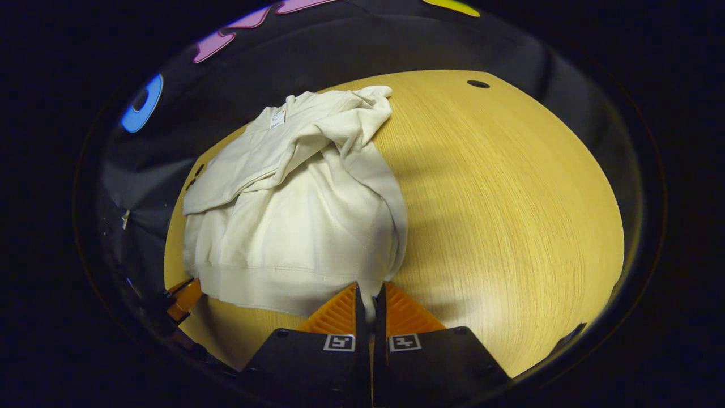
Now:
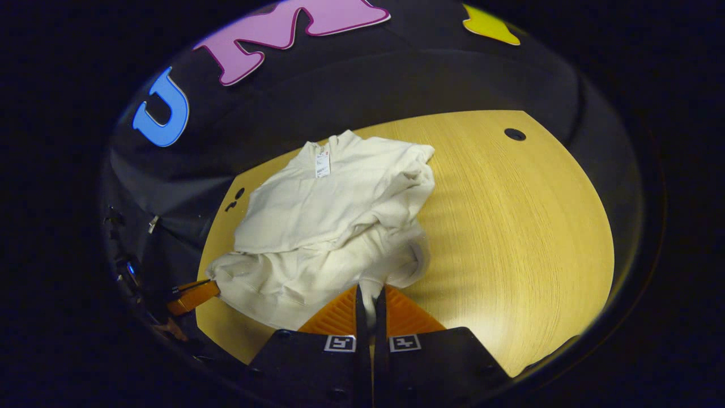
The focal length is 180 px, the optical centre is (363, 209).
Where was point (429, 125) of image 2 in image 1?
[388, 80]
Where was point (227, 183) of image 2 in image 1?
[189, 166]
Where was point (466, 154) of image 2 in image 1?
[427, 96]
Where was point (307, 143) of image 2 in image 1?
[266, 108]
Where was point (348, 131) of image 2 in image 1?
[306, 92]
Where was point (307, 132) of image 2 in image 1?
[267, 100]
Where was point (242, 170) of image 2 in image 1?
[203, 150]
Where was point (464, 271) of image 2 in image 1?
[444, 196]
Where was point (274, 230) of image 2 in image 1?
[220, 182]
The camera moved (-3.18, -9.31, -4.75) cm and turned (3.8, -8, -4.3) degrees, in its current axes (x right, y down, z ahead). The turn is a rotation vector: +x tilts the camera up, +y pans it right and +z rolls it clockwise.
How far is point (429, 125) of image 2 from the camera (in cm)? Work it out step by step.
In image 1: (388, 80)
Lens distortion: too large to triangulate
Depth by eye ≈ 39.7 cm
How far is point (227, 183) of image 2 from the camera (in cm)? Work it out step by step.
In image 1: (189, 166)
Lens distortion: too large to triangulate
Depth by eye ≈ 62.9 cm
